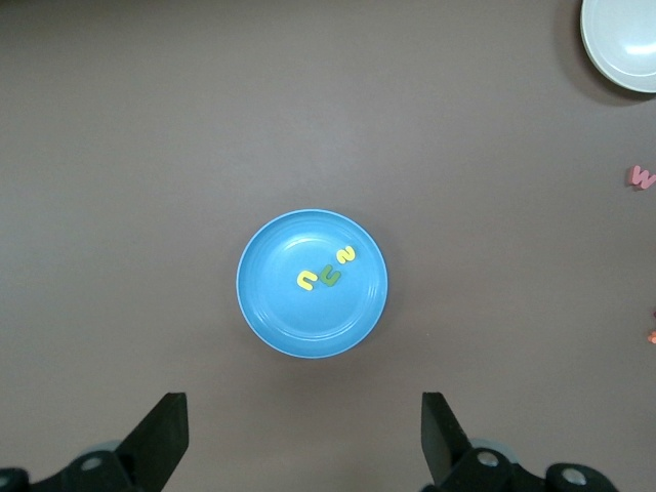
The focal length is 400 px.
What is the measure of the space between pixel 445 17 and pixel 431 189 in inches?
8.81

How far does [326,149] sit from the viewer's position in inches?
20.81

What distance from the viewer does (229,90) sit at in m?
0.518

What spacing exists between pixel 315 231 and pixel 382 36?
0.270 m

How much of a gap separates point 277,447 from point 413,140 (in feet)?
1.531

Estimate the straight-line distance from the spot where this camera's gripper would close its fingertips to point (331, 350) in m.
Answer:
0.376

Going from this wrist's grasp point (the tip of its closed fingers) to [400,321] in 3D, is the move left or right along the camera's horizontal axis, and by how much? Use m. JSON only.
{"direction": "right", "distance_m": 0.106}

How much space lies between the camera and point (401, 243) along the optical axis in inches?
21.32

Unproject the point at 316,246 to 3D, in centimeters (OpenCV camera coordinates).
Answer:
(-2.0, -0.5, 53.4)

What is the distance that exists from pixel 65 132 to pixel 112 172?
0.259 feet

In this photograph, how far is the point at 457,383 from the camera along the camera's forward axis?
0.560m

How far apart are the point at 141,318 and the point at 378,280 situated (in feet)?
1.074

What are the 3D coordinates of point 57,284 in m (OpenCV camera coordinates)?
(-0.371, 0.046, 0.535)

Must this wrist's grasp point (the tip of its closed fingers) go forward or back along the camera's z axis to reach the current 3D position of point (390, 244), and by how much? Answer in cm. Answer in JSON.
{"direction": "forward", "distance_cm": 37.7}

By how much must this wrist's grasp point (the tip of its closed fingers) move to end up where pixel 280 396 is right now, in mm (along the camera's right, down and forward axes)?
(-61, 142, 392)

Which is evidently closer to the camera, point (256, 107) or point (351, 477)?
point (256, 107)

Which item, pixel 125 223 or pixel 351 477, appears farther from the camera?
pixel 351 477

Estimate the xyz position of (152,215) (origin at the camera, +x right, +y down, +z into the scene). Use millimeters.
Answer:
(-240, -46, 530)

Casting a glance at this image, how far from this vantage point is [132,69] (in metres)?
0.513

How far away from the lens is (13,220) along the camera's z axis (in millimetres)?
526

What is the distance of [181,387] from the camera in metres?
0.552

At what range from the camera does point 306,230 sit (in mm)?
530

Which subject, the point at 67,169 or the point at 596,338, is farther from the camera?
the point at 596,338

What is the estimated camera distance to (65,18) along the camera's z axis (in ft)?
1.657

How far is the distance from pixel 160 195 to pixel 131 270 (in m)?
0.109
